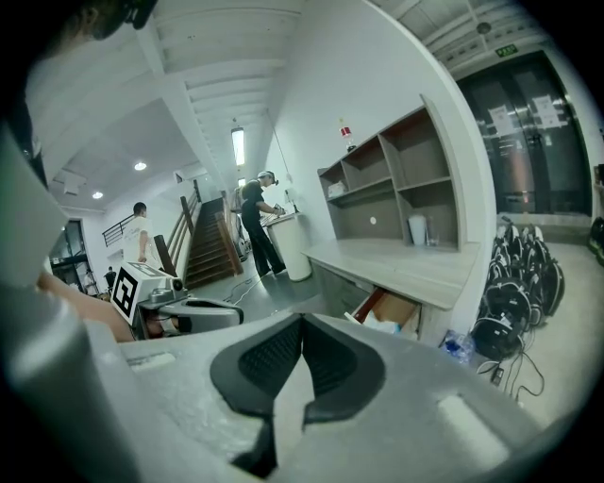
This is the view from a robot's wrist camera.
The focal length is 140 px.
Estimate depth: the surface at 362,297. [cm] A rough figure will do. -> 97 cm
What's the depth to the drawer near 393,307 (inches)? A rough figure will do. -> 18 in
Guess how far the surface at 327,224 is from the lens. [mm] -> 1472 mm
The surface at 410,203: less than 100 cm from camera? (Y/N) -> Y
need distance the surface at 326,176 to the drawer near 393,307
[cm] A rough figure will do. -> 102 cm
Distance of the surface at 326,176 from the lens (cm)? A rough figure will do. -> 110 cm
